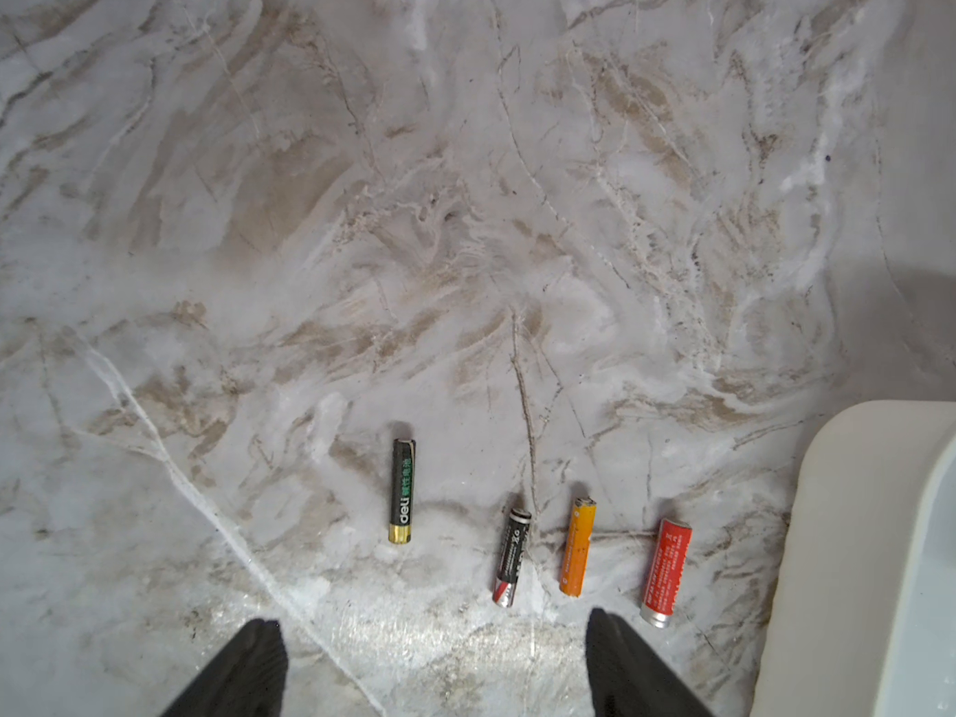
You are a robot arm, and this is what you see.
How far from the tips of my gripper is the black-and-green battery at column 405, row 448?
11.3 cm away.
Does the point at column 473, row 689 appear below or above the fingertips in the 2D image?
In the 2D image, the point at column 473, row 689 is below the fingertips.
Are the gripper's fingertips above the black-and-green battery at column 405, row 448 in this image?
No.
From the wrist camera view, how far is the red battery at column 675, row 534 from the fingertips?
The fingertips are 17.5 cm from the red battery at column 675, row 534.
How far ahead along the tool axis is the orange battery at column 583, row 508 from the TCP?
That'd be 10.7 cm.
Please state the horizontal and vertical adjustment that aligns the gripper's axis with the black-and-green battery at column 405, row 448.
To line the gripper up with the black-and-green battery at column 405, row 448 in its own frame, it should move 1.4 cm to the left and 3.1 cm down.
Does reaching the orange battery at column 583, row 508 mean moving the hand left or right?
right
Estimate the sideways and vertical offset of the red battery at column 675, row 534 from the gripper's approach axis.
Aligning the claw with the red battery at column 675, row 534 in the gripper's own frame takes 11.6 cm to the right and 7.7 cm down.
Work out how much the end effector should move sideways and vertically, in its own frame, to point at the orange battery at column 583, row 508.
The alignment correction needed for the orange battery at column 583, row 508 in gripper coordinates is 7.0 cm to the right and 6.3 cm down.
